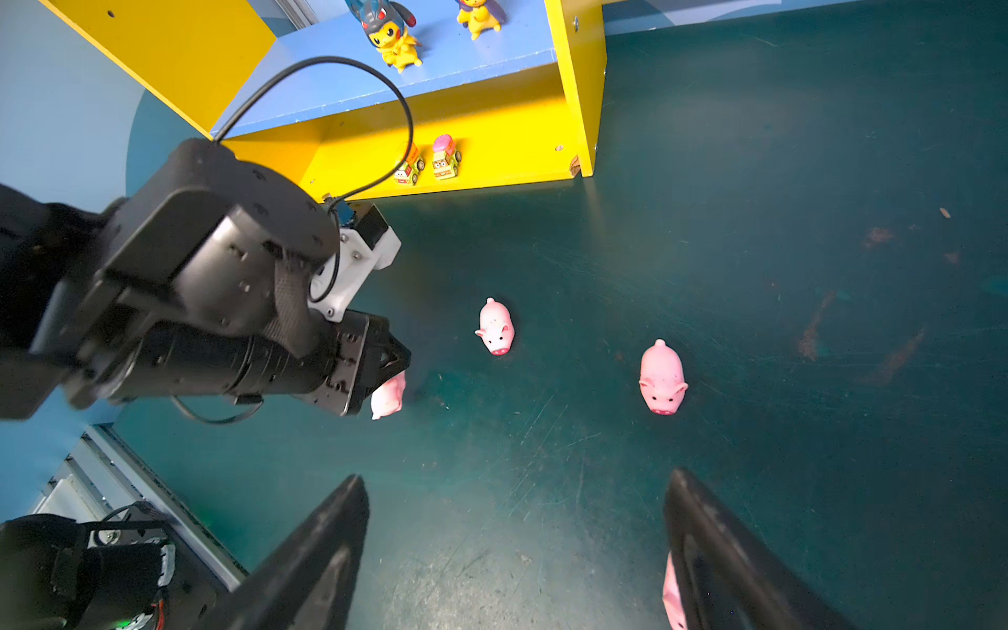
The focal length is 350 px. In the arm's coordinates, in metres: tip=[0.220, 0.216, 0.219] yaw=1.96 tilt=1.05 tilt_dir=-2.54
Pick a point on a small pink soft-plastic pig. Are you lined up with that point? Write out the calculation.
Small pink soft-plastic pig: pixel (663, 388)
Spot straight below the gripper: (602, 516)
Offset right in the image ≈ 0.059 m
Offset up in the image ≈ 0.077 m
Image right, in the arm's axes = (cos(yaw), sin(yaw)) = (cos(1.96), sin(1.96)) = (-0.379, 0.925)
Image up, in the arm's axes = (-sin(yaw), cos(yaw)) = (-0.925, -0.379)
Move = offset right × image right + offset up × image up = 0.059 × (-0.379, 0.925) + 0.077 × (-0.925, -0.379) = (-0.094, 0.025) m
New position = tip + move = (0.220, 0.216) + (-0.094, 0.025) = (0.126, 0.241) m
Distance to move = √((-0.094)² + 0.025²) = 0.097 m
Lined up (within 0.02 m)? 0.097 ≥ 0.02, so no
